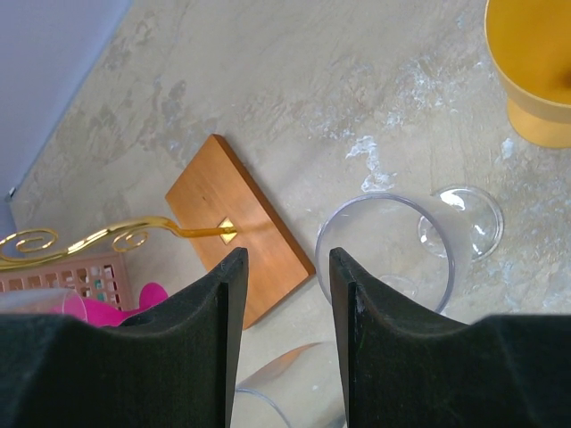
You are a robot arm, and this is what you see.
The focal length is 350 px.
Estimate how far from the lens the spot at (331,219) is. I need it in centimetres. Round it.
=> around 37 cm
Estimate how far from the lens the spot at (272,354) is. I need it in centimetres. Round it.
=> around 42 cm
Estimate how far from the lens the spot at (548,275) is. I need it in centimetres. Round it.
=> around 27 cm
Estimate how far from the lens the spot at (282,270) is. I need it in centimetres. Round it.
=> around 38 cm
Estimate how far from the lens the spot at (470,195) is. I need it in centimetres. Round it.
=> around 30 cm
